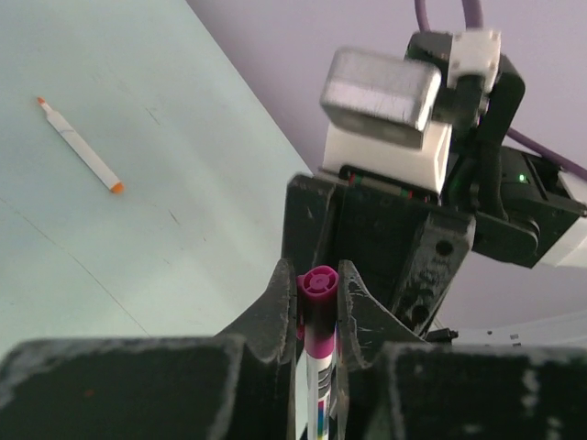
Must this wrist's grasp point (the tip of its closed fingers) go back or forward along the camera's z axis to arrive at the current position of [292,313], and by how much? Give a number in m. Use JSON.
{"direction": "back", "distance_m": 0.054}

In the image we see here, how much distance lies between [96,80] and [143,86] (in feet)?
0.20

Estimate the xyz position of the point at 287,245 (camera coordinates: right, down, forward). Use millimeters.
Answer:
(-2, 12, 192)

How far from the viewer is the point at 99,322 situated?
33.7cm

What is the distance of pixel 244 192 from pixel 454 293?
46.0 cm

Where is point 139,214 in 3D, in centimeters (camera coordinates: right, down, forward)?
(-15.5, -0.5, 41.4)

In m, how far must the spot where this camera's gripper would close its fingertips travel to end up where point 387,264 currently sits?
0.06

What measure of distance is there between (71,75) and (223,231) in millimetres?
231

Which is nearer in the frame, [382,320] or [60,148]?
[382,320]

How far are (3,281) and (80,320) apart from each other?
0.06m

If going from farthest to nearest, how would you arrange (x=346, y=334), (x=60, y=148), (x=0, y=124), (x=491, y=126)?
(x=60, y=148) → (x=0, y=124) → (x=491, y=126) → (x=346, y=334)

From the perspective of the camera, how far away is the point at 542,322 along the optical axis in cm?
40.3

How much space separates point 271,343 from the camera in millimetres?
74

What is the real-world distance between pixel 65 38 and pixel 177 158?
173 millimetres

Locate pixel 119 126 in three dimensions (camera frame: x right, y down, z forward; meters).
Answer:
(-0.191, -0.104, 0.451)

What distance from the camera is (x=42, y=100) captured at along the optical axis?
39.6 centimetres

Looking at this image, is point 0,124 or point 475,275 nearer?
point 0,124

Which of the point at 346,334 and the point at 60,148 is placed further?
the point at 60,148

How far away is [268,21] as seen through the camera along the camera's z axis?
0.68 m

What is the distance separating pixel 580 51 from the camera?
1.723 ft

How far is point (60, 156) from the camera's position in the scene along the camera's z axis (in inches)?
15.15

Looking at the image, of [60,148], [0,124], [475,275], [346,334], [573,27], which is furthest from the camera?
[475,275]

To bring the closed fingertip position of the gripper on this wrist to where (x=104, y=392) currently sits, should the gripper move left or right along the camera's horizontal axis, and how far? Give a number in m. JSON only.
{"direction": "left", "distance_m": 0.026}

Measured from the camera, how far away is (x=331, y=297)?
116 mm

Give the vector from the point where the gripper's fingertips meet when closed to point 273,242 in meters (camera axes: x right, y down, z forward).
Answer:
(-0.036, 0.013, 0.393)

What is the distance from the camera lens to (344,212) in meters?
0.19

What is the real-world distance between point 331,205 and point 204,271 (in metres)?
0.29
